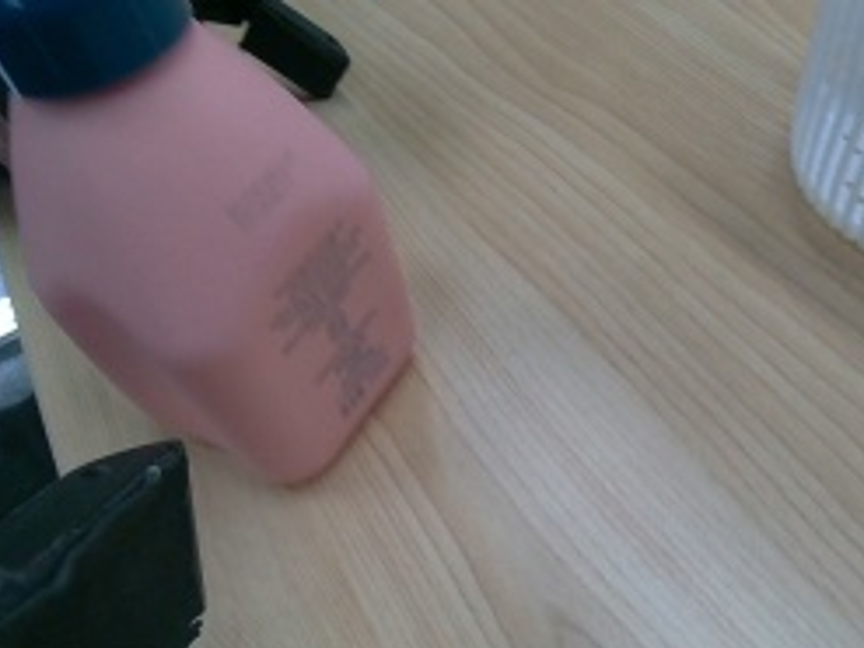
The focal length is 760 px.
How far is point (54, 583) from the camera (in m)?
0.06
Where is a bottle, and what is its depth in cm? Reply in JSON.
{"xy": [211, 267], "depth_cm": 15.2}
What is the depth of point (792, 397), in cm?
21.2
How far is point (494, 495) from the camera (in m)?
0.21
